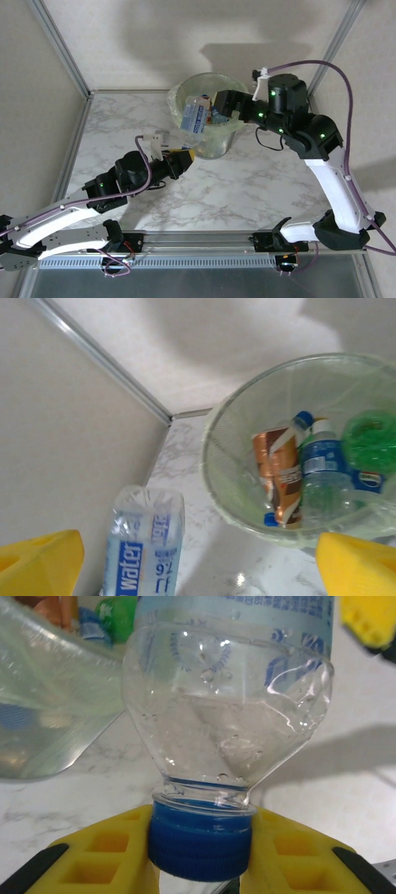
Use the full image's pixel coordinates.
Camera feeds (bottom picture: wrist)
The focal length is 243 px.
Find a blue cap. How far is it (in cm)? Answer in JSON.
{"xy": [201, 841], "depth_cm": 6.3}
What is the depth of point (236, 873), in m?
0.06
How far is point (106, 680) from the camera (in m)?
0.20
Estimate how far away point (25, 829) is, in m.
0.33
